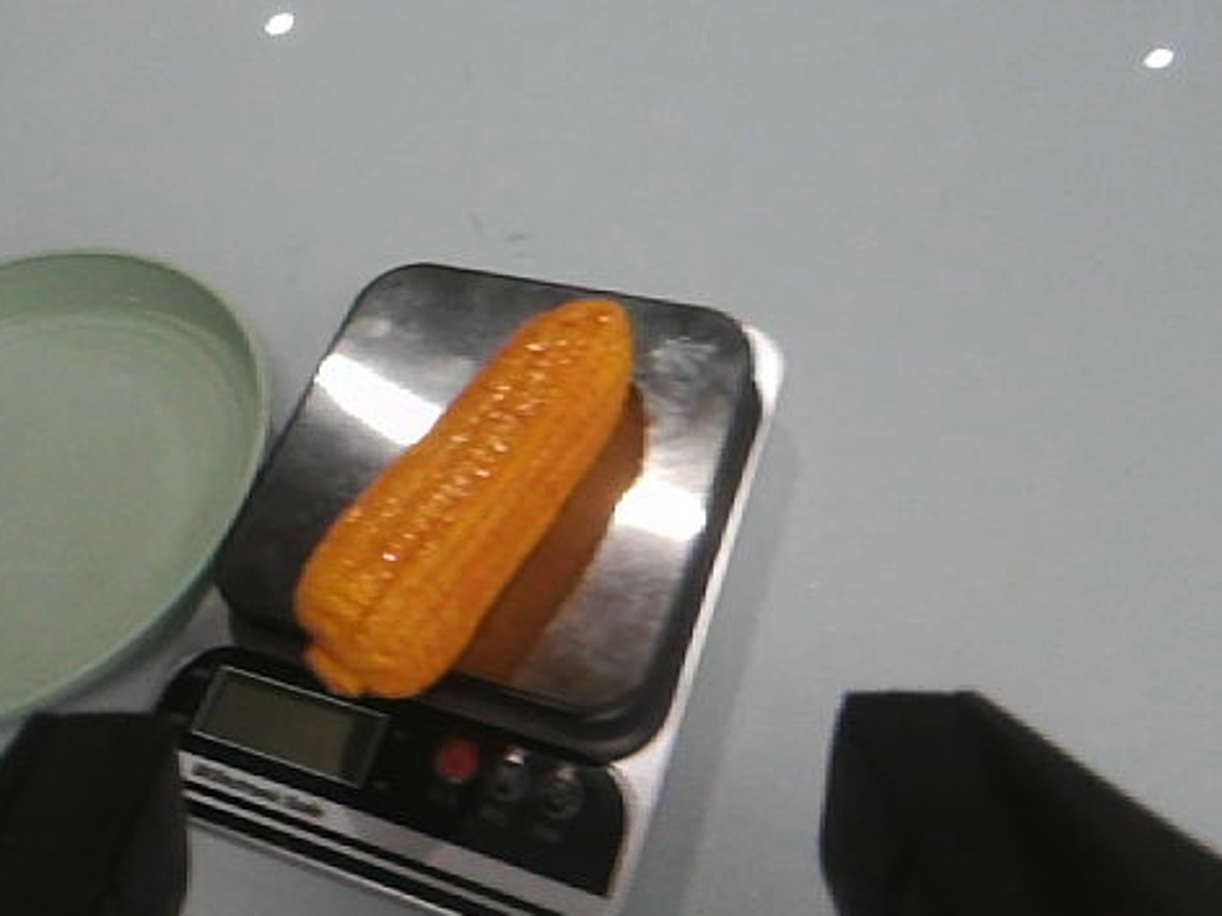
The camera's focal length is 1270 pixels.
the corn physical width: 0.04 meters.
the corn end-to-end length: 0.13 meters.
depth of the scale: 0.34 meters.
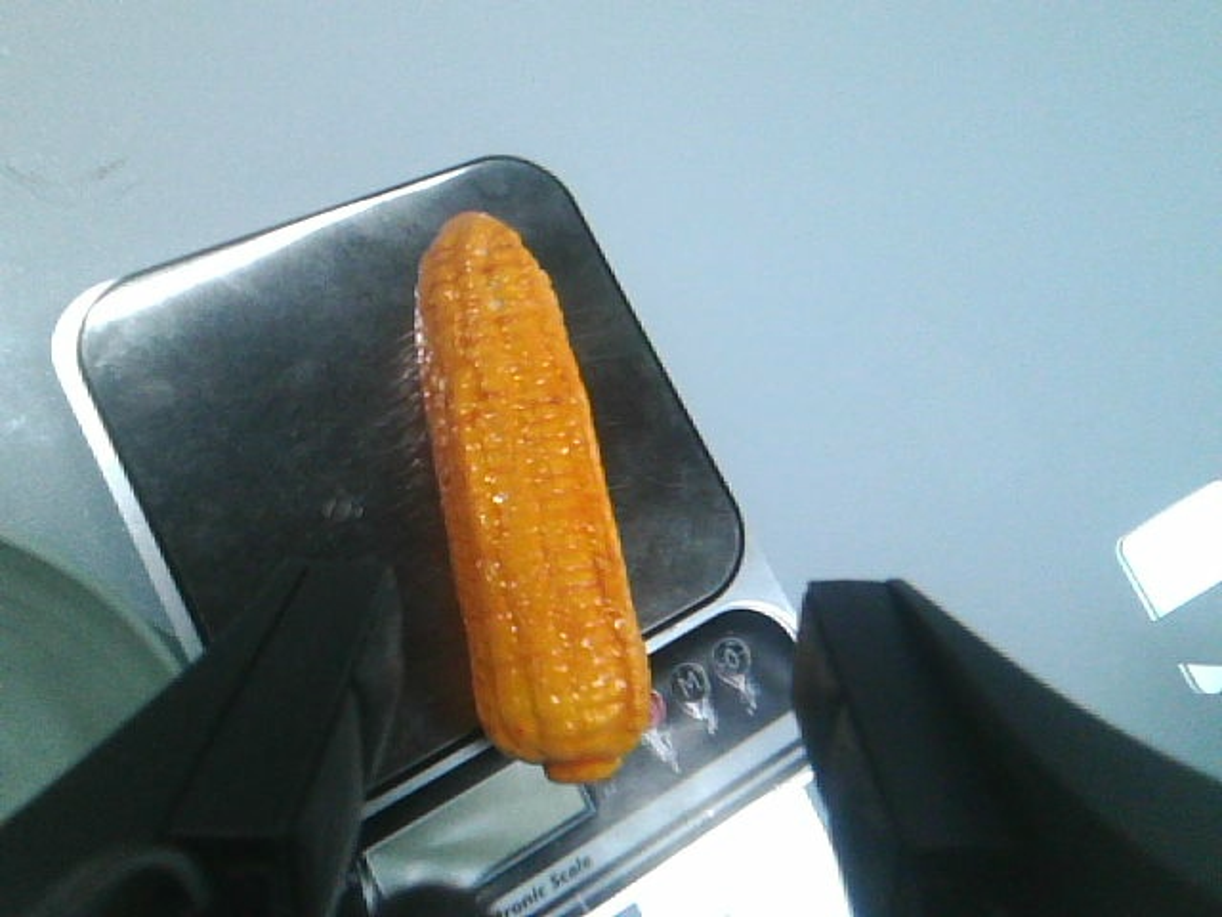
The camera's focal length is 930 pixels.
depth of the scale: 0.23 meters.
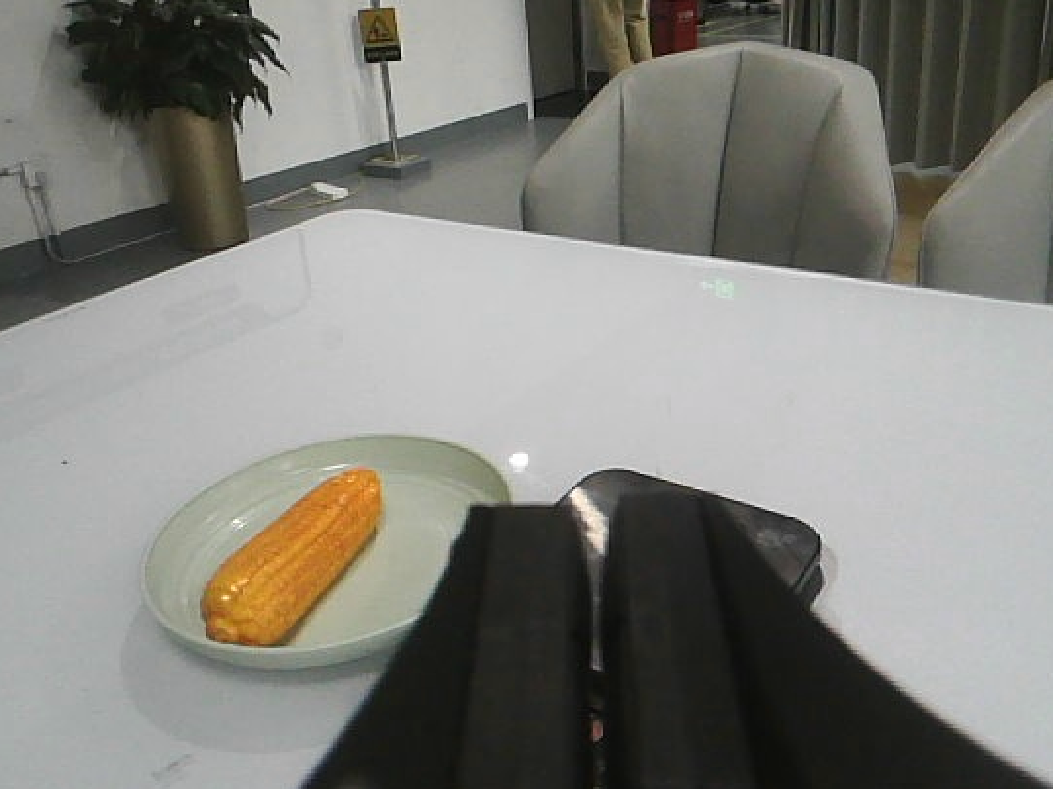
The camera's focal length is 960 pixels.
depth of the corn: 0.47 meters.
